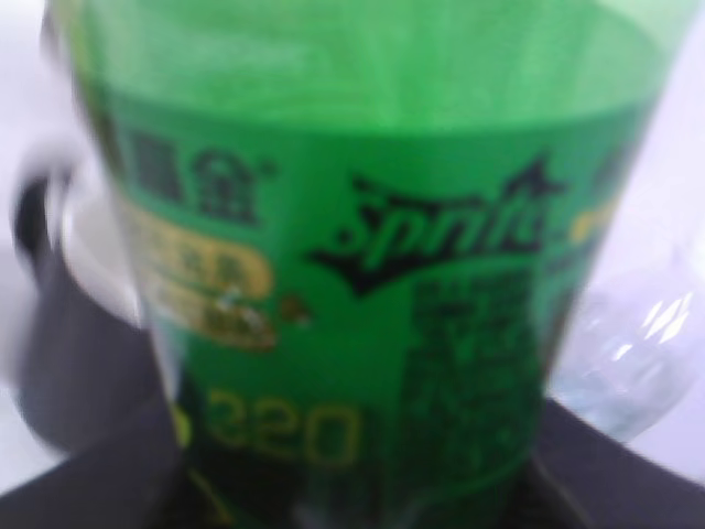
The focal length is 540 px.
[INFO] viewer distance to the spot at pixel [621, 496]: 2.3 inches
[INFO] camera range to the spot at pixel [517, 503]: 2.5 inches
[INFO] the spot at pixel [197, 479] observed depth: 2.6 inches
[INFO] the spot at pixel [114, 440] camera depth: 2.9 inches
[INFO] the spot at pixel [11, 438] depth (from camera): 6.3 inches
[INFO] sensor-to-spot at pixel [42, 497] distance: 2.4 inches
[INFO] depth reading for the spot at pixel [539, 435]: 2.9 inches
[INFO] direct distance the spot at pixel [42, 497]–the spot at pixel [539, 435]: 2.4 inches
